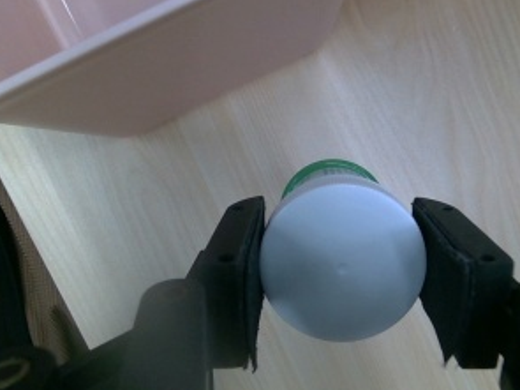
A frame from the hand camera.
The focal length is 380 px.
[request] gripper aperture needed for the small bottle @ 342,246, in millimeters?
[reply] About 38 mm across.
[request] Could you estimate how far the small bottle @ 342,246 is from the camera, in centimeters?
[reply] Maybe 8.5 cm.
